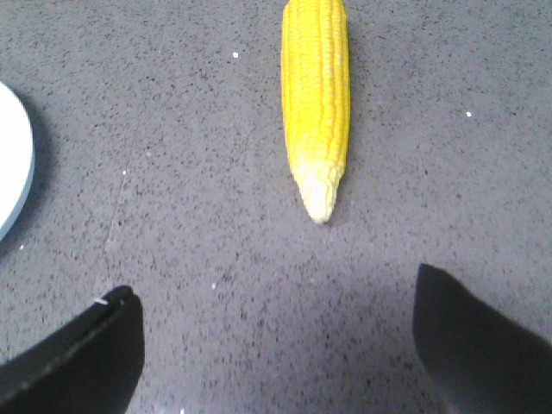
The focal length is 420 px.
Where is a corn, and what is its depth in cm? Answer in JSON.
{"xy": [315, 47], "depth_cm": 29.5}
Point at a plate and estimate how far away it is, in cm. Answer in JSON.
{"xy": [15, 134], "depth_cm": 30.6}
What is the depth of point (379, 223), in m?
0.291
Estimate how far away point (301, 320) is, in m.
0.264
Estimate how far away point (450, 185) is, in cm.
30.4
